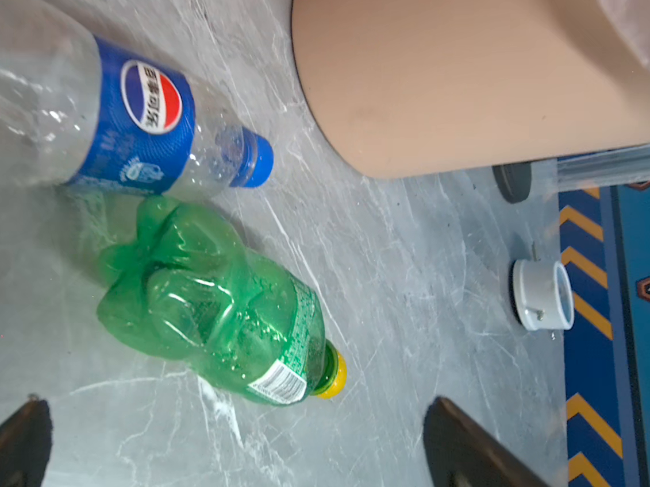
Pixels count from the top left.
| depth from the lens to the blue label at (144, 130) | 5.0 in |
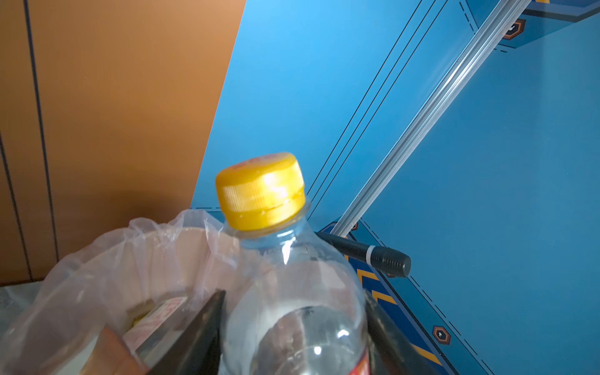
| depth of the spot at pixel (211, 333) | 2.9 in |
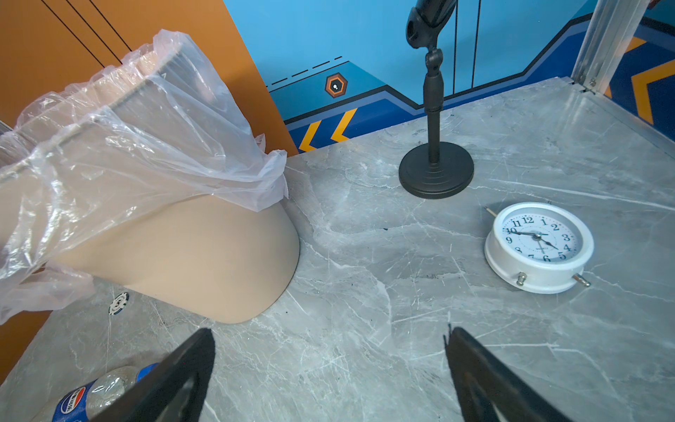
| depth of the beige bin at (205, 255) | 9.5 in |
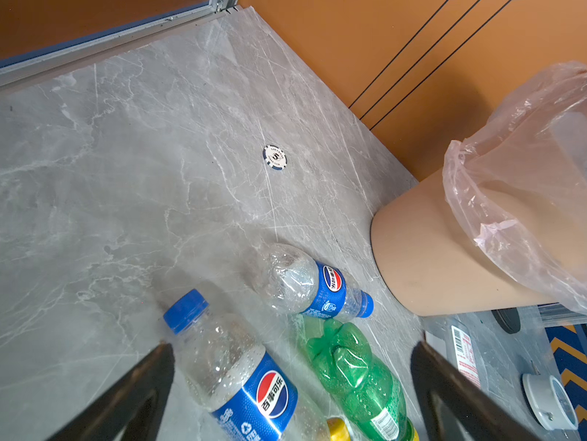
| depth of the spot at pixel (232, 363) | 7.0 in |
